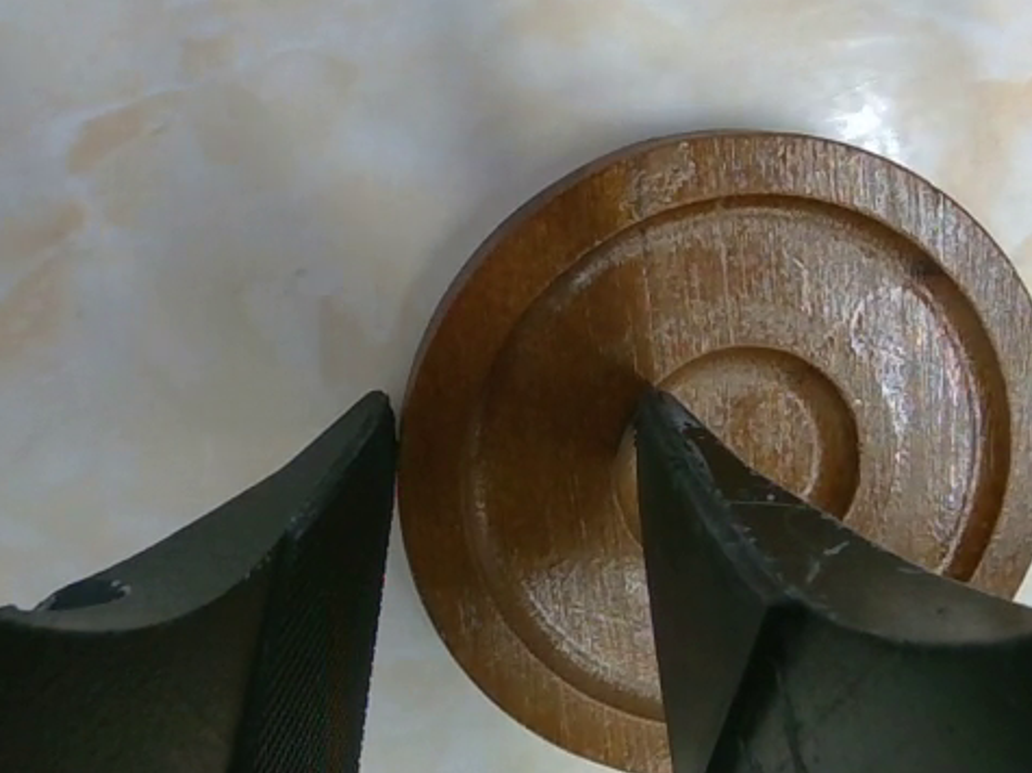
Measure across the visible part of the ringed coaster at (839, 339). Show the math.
Real size ~ 10.6 cm
Edges: (416, 585), (1010, 267)
Size in pixels = sqrt((1010 - 416)**2 + (585 - 267)**2) = 674 px
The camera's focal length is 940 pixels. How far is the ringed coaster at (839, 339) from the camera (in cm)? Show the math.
Depth = focal length * real size / size in pixels = 940 * 10.6 / 674 = 14.8 cm
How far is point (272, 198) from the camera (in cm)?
14.6
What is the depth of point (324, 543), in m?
0.09
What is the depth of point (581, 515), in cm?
15.1
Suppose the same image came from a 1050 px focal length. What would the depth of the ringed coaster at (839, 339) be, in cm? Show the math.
Depth = focal length * real size / size in pixels = 1050 * 10.6 / 674 = 16.5 cm
